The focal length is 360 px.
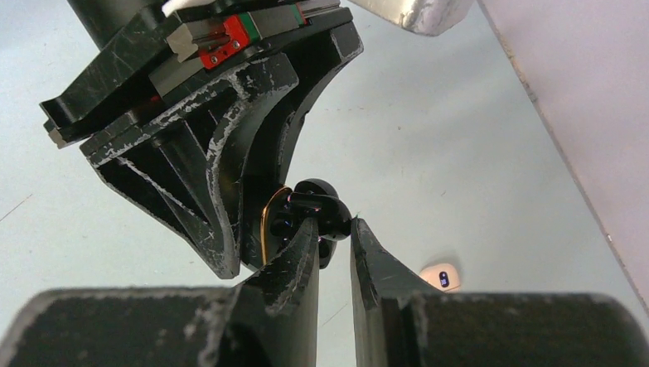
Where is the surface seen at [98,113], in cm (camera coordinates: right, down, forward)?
(-7.9, -2.5, 12.6)

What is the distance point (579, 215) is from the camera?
1.798ft

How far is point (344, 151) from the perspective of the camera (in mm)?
433

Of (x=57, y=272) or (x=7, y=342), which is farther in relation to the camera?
(x=57, y=272)

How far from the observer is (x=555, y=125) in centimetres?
55.9

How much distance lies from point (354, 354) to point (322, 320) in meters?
0.05

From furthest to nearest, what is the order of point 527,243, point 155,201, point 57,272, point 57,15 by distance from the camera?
point 527,243, point 57,15, point 57,272, point 155,201

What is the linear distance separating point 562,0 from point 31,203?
66.5 centimetres

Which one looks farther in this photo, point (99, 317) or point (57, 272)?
point (57, 272)

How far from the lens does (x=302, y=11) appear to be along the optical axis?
114mm

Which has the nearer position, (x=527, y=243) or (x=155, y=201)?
(x=155, y=201)

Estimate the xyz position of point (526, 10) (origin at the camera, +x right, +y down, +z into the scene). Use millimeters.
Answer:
(301, -258, 516)

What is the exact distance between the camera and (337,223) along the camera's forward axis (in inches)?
5.59

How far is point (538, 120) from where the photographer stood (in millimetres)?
553

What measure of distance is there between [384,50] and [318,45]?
383mm

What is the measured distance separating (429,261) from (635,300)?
1.312 feet

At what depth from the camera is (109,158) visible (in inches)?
5.37

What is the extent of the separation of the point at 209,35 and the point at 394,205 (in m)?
0.38

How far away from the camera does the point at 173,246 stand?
35.6 centimetres

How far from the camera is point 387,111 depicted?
0.46 metres

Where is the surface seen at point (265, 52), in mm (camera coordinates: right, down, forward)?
(-16, -36, 98)

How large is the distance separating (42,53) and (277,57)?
36.8cm

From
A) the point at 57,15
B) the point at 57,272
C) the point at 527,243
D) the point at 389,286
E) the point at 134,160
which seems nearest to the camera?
the point at 389,286
